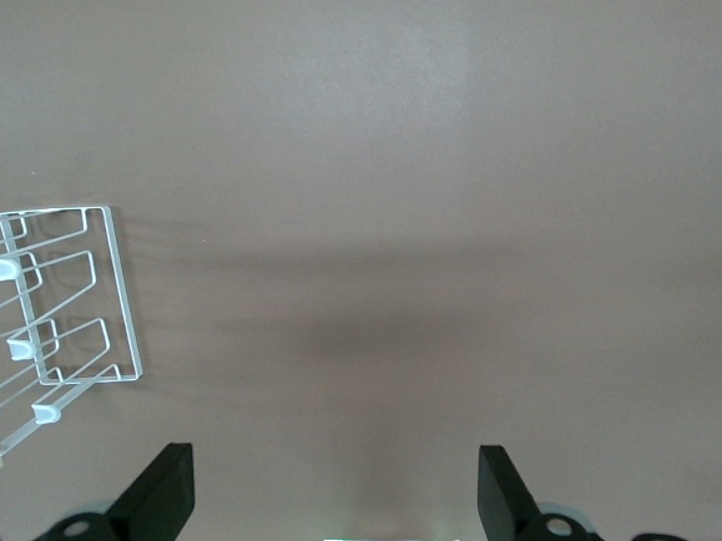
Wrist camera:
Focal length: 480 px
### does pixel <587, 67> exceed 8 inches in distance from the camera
yes

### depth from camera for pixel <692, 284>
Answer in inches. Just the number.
23

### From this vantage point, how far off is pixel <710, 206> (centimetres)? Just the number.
55

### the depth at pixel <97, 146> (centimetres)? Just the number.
57

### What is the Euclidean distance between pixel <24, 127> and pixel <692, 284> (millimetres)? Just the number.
822

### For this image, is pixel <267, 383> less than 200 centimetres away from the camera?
yes

